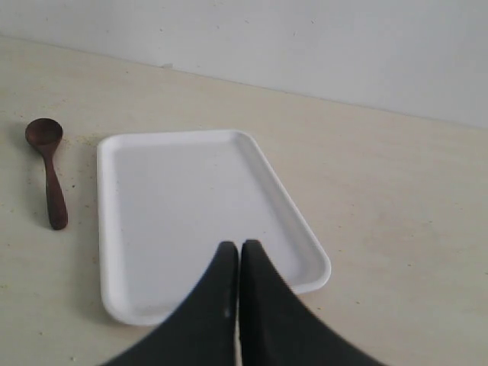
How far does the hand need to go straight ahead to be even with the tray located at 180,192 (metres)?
~0.277 metres
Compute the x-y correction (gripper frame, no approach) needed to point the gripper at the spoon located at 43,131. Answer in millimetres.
232 millimetres left, 46 millimetres down
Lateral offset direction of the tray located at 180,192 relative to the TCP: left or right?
left
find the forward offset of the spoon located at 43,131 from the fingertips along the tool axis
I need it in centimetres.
~33.7 centimetres
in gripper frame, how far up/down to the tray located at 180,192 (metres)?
0.099 metres down
